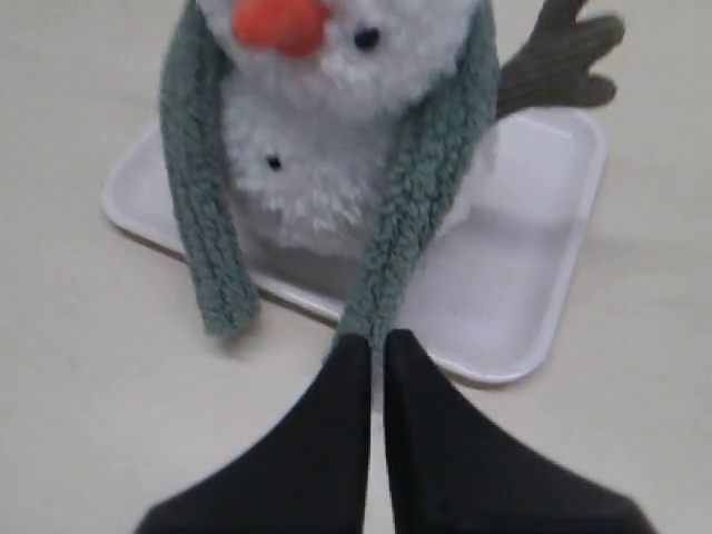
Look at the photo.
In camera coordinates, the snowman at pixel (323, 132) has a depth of twenty-two centimetres.
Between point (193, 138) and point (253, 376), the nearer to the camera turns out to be point (193, 138).
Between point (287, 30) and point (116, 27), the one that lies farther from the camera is point (116, 27).
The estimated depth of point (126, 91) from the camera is thirty-eight centimetres.
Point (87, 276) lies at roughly thirty centimetres from the camera.
